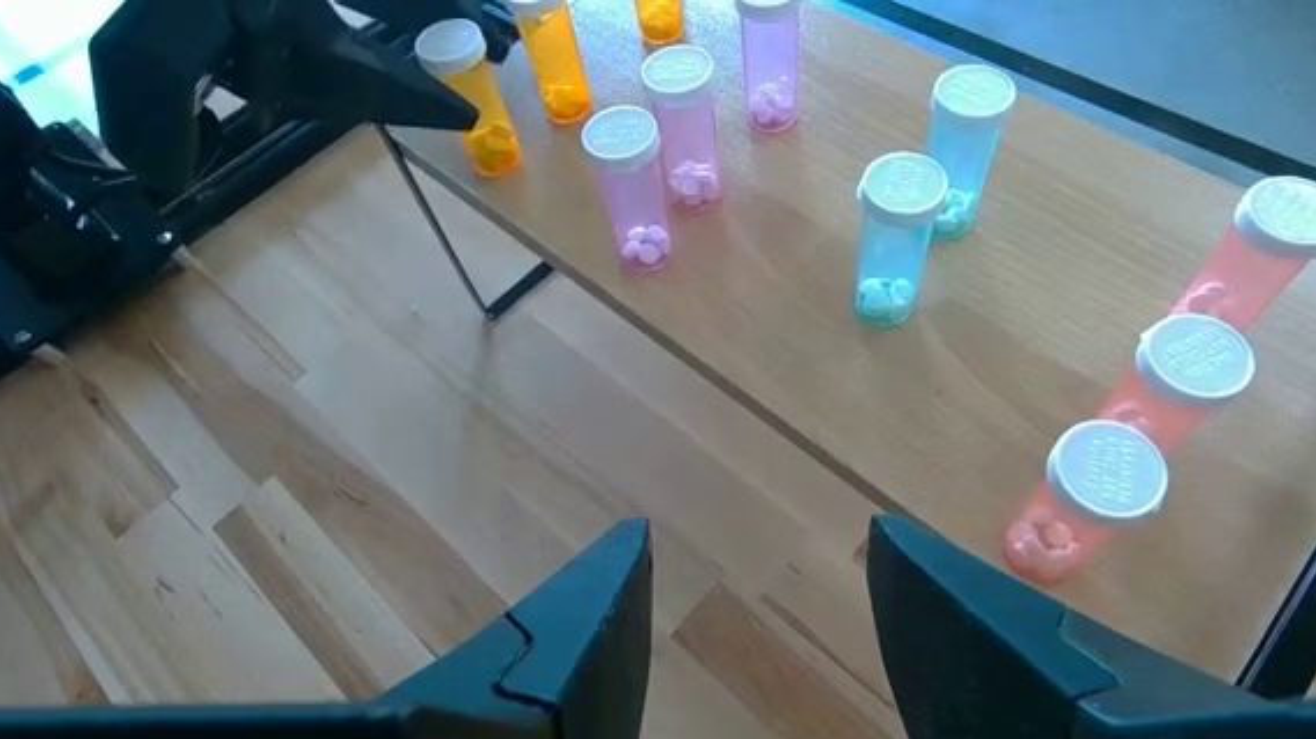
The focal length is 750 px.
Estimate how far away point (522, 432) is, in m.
0.449
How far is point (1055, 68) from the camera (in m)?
1.796
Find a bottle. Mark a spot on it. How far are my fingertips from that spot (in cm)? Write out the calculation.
Where the fingertips would meet: pixel (773, 546), depth ≈ 10.9 cm
Bottle: pixel (677, 68), depth ≈ 27.0 cm
Forward = object depth - fingertip depth = 27.0 - 10.9 = 16.1 cm
Right of the fingertips ≈ -1.9 cm
Down from the fingertips ≈ -14.4 cm
Distance = √(forward² + right² + down²) = √(16.1² + (-1.9)² + (-14.4)²) = 21.7 cm
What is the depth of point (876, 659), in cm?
36.7
